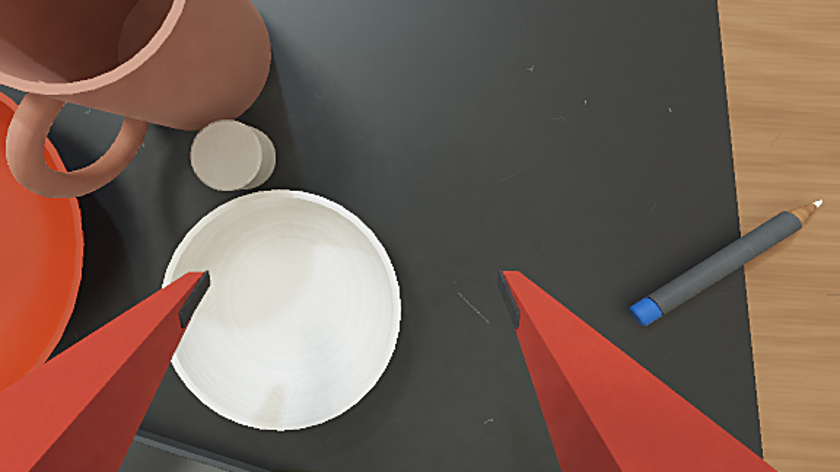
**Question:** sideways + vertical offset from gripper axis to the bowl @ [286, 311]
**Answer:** Go 3.7 cm to the left and 5.5 cm down.

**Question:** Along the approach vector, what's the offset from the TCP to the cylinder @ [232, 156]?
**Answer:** Around 5.6 cm forward.

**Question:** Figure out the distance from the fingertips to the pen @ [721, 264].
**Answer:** 18.5 cm.

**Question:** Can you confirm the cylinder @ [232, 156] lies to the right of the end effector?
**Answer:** No

